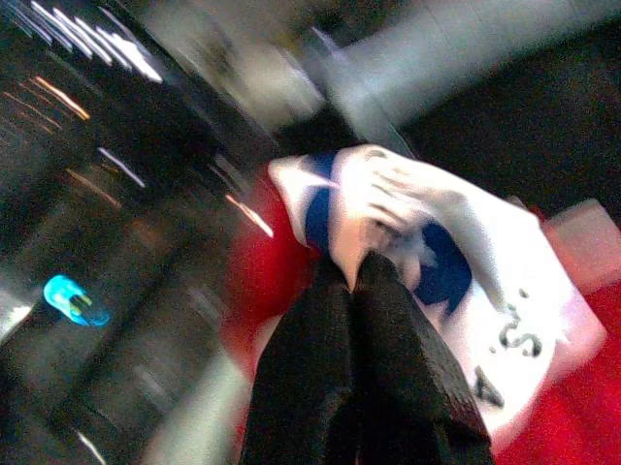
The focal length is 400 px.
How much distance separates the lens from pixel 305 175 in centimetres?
10.2

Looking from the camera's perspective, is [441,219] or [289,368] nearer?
[289,368]

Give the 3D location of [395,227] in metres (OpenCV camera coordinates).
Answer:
(0.022, -0.001, 0.104)

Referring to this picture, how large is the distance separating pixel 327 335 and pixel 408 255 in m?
0.048

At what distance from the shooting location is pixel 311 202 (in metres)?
0.100

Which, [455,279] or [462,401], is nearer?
[462,401]

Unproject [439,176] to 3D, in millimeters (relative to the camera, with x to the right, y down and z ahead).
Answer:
(32, -14, 102)

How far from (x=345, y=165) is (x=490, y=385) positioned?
0.069 meters

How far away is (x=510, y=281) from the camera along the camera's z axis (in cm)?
10.5

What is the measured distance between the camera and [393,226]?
0.339ft

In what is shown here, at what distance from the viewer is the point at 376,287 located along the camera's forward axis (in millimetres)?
81

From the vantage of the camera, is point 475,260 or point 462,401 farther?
point 475,260

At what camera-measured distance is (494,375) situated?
0.104 meters

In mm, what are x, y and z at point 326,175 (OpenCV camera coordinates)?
(3, -14, 100)

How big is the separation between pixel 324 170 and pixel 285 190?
0.037 ft

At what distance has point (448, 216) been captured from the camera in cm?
10.3

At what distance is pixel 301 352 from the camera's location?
64 millimetres

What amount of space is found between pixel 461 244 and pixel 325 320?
5.3 centimetres

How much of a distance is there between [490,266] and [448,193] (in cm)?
2.3

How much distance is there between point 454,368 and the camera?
6.5 cm
